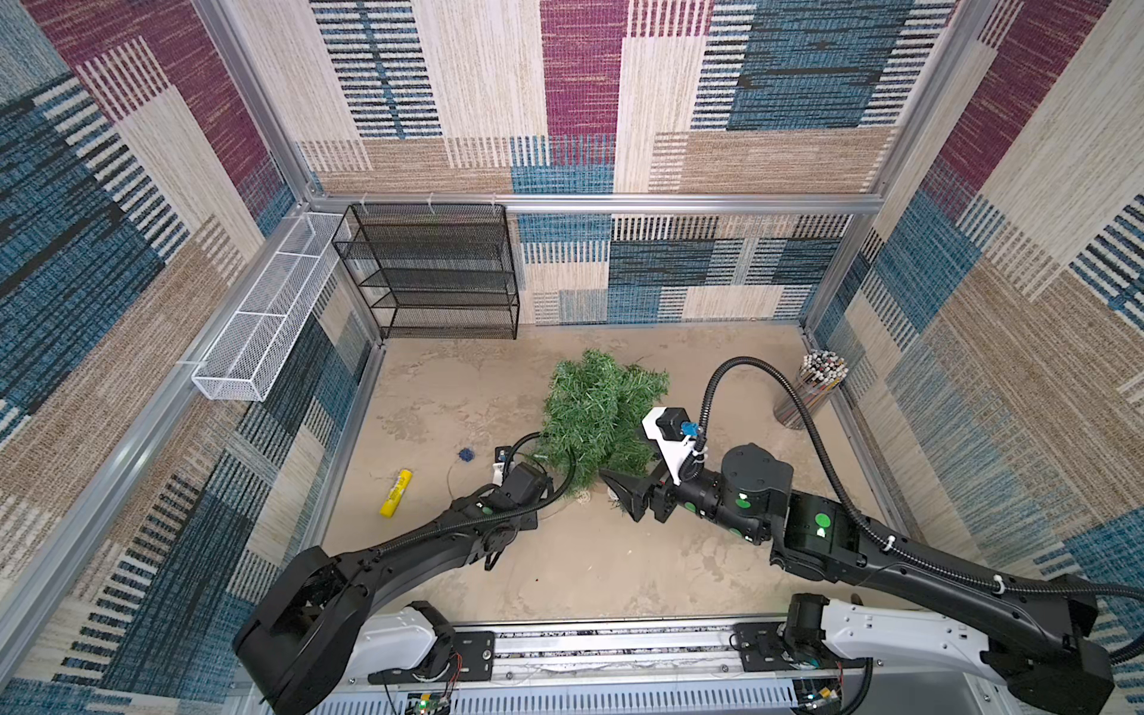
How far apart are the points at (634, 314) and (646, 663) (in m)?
0.819
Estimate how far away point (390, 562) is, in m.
0.489
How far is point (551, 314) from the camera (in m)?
1.245
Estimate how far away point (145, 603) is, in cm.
59.3
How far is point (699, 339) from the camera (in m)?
1.207
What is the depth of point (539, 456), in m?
0.838
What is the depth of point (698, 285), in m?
1.183
